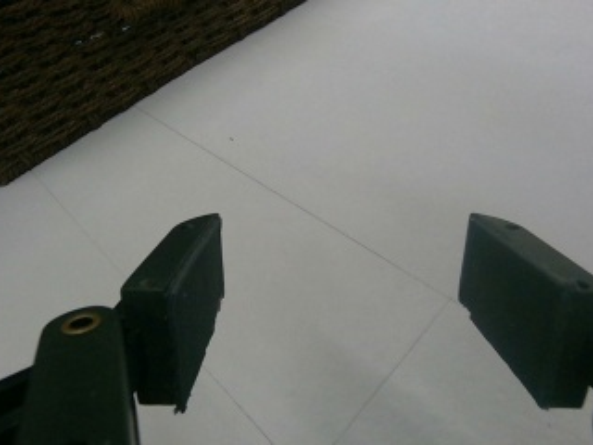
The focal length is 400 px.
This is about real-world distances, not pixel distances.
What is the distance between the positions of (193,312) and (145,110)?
286 mm

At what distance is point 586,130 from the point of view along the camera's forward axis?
218 mm

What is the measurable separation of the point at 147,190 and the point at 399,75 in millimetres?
191

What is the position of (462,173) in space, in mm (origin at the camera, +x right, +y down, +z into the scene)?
(90, -27, 216)

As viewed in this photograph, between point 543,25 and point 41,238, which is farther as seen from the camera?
point 543,25

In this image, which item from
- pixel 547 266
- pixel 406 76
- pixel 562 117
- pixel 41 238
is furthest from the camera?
pixel 406 76

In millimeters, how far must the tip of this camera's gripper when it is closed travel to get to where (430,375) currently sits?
79

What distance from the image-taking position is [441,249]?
0.620ft

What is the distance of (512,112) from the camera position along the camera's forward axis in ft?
0.78

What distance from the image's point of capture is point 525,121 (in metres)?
0.23

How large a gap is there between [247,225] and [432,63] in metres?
0.18

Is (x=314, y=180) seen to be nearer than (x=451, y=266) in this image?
No

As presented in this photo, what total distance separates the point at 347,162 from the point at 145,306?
0.618 ft

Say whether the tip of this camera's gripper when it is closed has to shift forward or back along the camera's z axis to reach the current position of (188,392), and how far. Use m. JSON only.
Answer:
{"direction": "back", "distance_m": 0.037}

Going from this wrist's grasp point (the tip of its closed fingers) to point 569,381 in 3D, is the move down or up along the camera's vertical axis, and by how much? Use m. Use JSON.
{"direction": "down", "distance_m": 0.022}

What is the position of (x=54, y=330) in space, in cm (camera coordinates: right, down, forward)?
(-3.8, 1.7, 6.4)

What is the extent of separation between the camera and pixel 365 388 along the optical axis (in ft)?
0.51

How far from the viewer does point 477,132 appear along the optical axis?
234 millimetres

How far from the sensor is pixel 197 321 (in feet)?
0.27

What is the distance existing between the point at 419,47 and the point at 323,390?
261 millimetres

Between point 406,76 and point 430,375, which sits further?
point 406,76

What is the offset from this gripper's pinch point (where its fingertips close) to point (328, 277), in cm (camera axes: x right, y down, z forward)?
(0.4, 2.0, 8.0)

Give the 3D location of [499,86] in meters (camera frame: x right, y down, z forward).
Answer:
(0.132, -0.088, 0.256)

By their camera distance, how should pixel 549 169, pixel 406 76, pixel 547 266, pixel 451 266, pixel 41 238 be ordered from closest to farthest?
pixel 547 266, pixel 451 266, pixel 549 169, pixel 41 238, pixel 406 76

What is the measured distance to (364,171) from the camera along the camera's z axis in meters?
0.23

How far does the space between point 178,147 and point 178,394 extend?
0.23 metres

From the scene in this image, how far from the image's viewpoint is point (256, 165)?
25.4 centimetres
